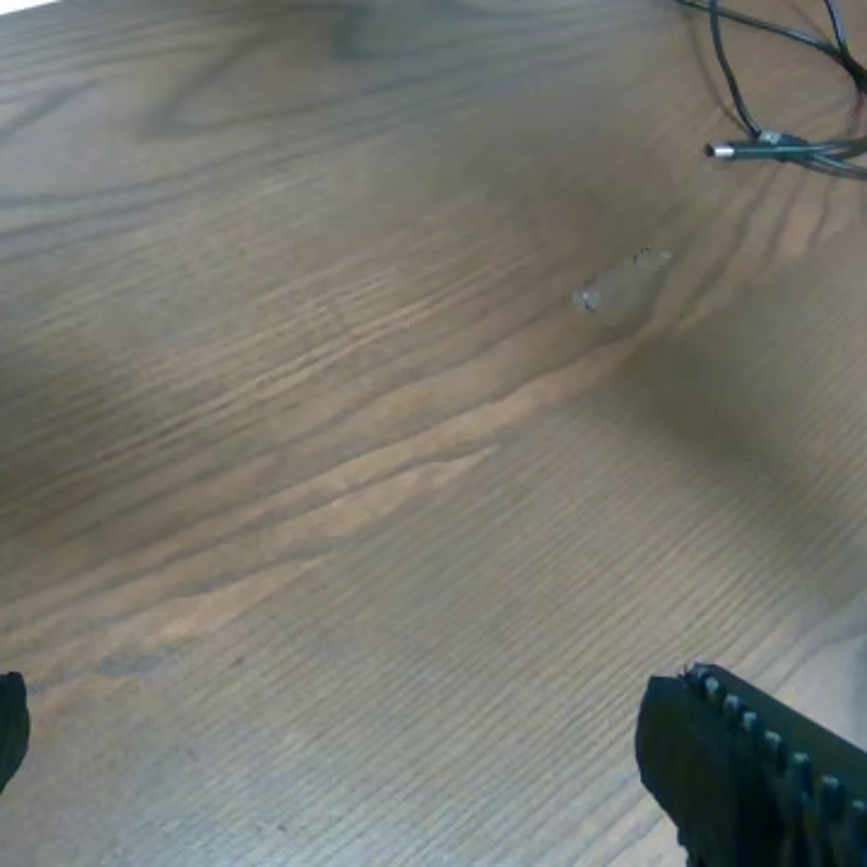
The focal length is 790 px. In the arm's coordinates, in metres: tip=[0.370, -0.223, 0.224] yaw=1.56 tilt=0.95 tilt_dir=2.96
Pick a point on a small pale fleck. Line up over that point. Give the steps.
Small pale fleck: pixel (620, 285)
Spot straight below the gripper: (195, 792)
Error right in the picture: about 0.219 m
Error up in the picture: about 0.269 m
Picture right, in the arm's axes = (cos(yaw), sin(yaw)) = (cos(1.56), sin(1.56)) = (0.011, 1.000)
Picture up, in the arm's axes = (-sin(yaw), cos(yaw)) = (-1.000, 0.011)
Move = error right * picture right + error up * picture up = 0.219 * (0.011, 1.000) + 0.269 * (-1.000, 0.011) = (-0.267, 0.222) m
Target = tip + move = (0.370, -0.223) + (-0.267, 0.222) = (0.103, -0.001) m
Length of the move = sqrt((-0.267)^2 + 0.222^2) = 0.347 m
Lined up already (within 0.02 m)? 0.347 >= 0.02, so no
